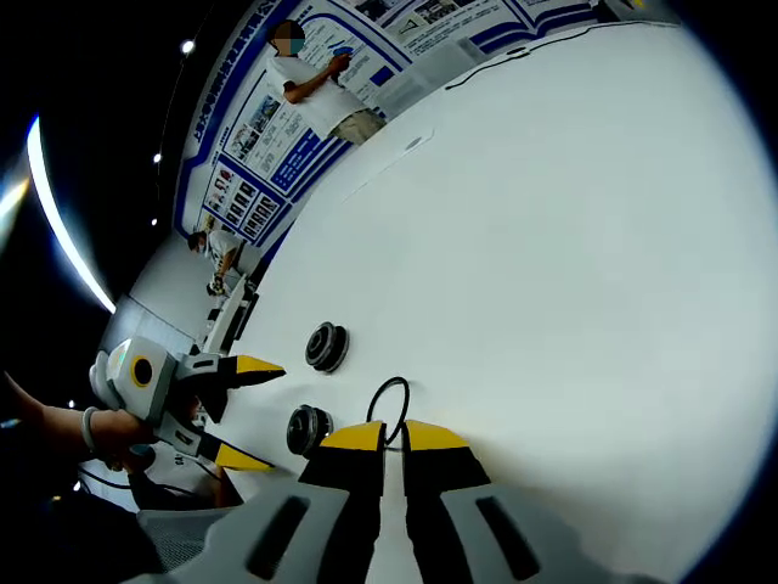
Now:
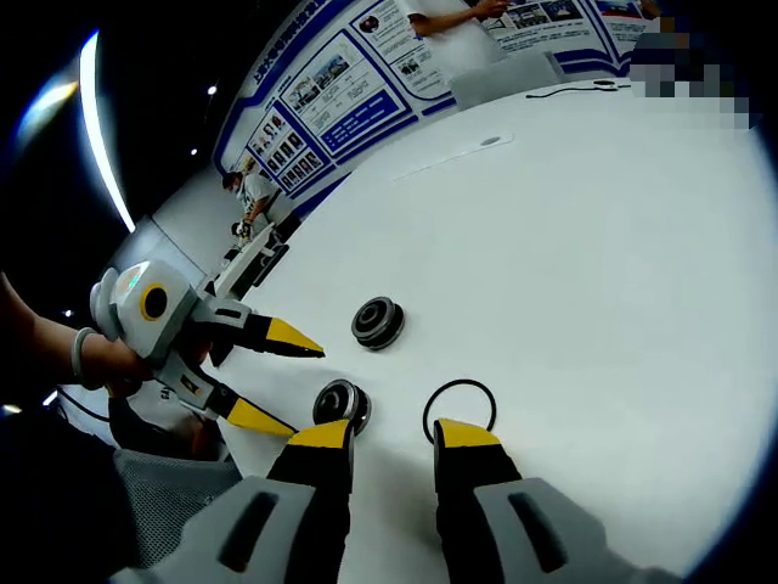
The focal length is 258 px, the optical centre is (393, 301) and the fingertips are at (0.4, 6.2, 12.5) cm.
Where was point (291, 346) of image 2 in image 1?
[257, 373]
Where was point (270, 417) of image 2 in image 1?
[247, 456]
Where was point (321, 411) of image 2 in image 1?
[291, 437]
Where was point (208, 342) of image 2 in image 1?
[194, 397]
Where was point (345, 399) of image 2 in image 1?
[306, 422]
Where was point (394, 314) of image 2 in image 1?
[336, 336]
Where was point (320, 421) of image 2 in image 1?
[293, 446]
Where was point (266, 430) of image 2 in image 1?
[251, 467]
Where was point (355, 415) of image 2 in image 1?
[317, 434]
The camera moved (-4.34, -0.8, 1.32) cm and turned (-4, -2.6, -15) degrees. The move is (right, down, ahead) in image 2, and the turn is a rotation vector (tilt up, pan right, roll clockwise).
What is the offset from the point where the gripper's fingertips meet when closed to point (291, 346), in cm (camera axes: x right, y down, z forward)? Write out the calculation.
Match in image 1: (257, 373)
Lens distortion: too large to triangulate
Depth ~ 18.0 cm
Right of the camera ~ -7.7 cm
Down from the camera ~ 3.3 cm
From the fingertips = (right, down, depth) - fingertips = (-7.7, 3.3, 18.0) - (0.4, 6.2, 12.5) = (-8.1, -2.9, 5.5) cm
Between the fingers? no
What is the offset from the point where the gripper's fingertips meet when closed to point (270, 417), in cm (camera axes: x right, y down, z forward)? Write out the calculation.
Match in image 1: (247, 456)
Lens distortion: too large to triangulate
Depth ~ 14.4 cm
Right of the camera ~ -8.1 cm
Down from the camera ~ 7.7 cm
From the fingertips = (right, down, depth) - fingertips = (-8.1, 7.7, 14.4) - (0.4, 6.2, 12.5) = (-8.5, 1.5, 1.9) cm
Between the fingers? no
